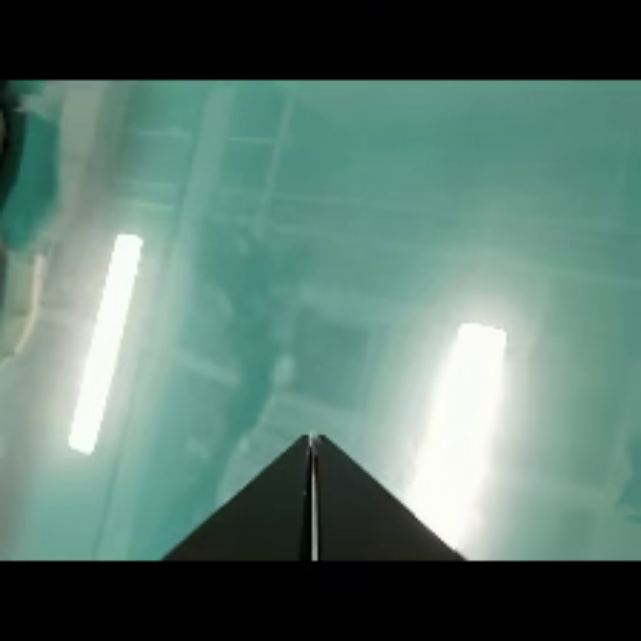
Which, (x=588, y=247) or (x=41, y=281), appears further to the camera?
(x=41, y=281)

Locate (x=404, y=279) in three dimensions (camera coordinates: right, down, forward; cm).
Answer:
(7.8, -4.7, 40.2)

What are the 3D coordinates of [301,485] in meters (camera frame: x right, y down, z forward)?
(0.005, 0.026, 0.135)

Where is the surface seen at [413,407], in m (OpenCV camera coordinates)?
(0.081, 0.031, 0.391)

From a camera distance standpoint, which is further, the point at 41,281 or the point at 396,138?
the point at 41,281

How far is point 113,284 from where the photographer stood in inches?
21.93

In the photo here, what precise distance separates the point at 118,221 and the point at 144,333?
0.346ft

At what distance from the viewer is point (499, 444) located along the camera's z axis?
361 mm

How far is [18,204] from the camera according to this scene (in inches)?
25.54

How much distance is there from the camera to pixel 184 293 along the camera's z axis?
507 mm

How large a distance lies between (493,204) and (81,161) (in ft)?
1.27

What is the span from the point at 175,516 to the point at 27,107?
43.8 cm

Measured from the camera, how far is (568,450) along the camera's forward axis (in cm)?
34.0

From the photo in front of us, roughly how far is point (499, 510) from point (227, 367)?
0.21m

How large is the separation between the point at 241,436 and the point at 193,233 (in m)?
0.16

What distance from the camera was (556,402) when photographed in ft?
1.13

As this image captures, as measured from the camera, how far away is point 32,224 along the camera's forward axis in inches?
24.89

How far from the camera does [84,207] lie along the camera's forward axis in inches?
23.19

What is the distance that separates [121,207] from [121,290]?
73mm

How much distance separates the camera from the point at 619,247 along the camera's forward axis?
0.34 meters

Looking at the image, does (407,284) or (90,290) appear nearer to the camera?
(407,284)
